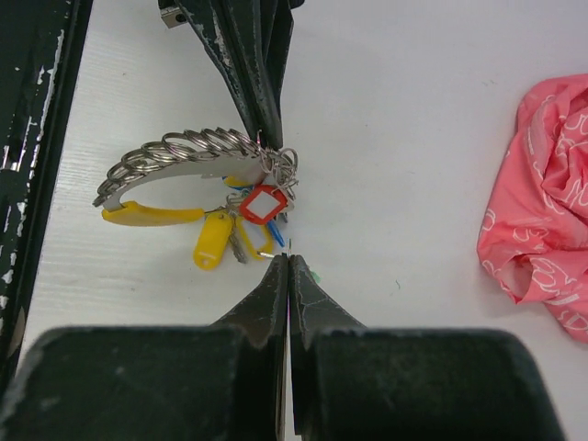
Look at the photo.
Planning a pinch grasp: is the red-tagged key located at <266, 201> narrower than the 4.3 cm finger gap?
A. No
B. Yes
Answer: B
